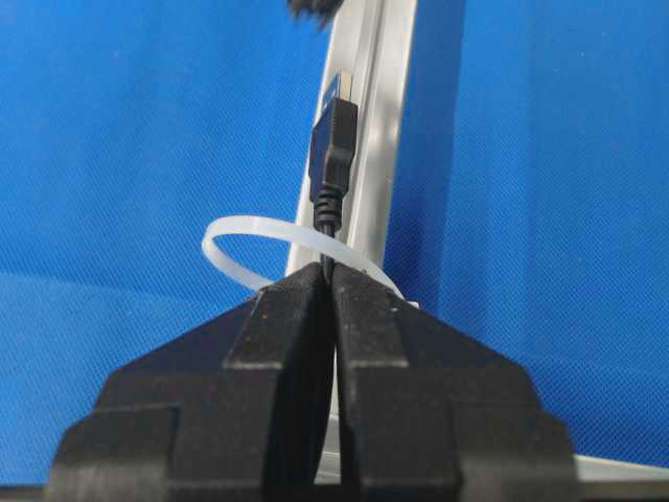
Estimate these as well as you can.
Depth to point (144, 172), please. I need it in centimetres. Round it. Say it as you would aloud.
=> Twenty-five centimetres.
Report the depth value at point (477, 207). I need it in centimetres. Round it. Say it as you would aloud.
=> Twenty-five centimetres.
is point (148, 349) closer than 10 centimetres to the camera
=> No.
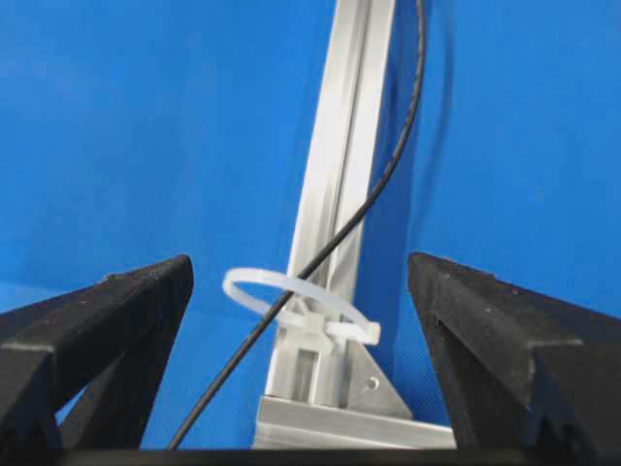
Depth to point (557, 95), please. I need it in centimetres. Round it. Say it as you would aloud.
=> Thirty-three centimetres.
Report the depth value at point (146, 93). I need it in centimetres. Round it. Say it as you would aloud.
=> Thirty-three centimetres.
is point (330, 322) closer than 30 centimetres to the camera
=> Yes.
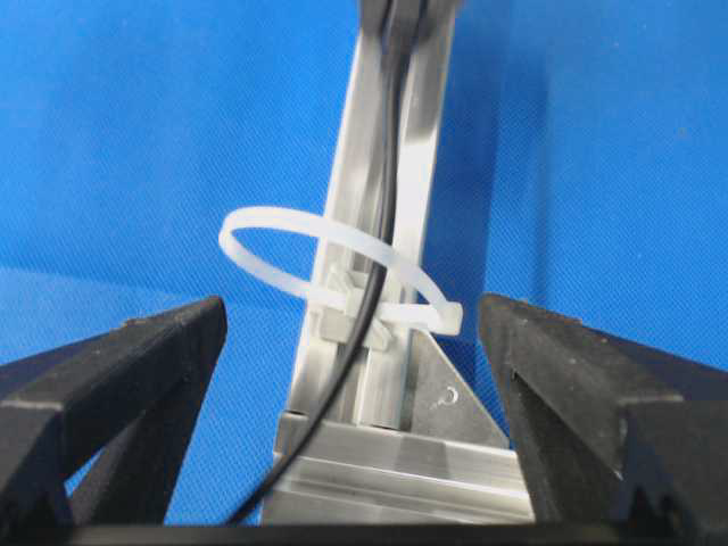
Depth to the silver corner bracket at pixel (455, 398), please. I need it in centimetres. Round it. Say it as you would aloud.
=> Twenty centimetres.
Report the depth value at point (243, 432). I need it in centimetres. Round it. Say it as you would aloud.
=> Twenty-two centimetres.
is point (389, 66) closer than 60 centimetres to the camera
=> Yes.
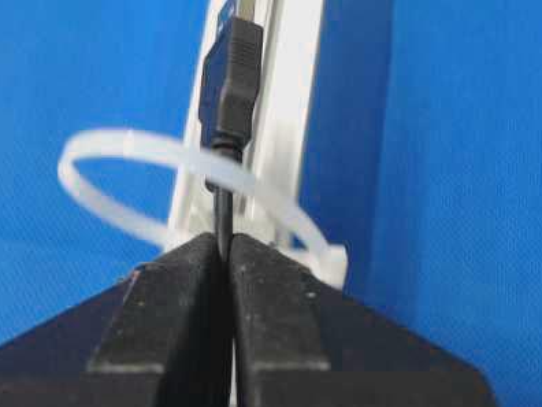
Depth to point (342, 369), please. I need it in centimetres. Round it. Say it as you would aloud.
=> Eight centimetres.
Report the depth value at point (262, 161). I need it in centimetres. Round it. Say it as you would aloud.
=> Twenty-one centimetres.
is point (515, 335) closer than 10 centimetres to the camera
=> No.
